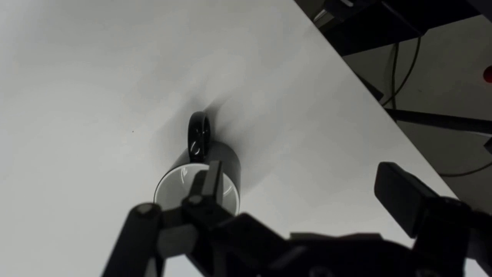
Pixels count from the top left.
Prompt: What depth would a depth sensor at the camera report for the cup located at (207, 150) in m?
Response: 0.29

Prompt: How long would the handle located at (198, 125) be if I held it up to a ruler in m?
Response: 0.05

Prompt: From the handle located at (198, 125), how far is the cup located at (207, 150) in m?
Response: 0.03

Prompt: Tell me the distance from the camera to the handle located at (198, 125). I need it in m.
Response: 0.27

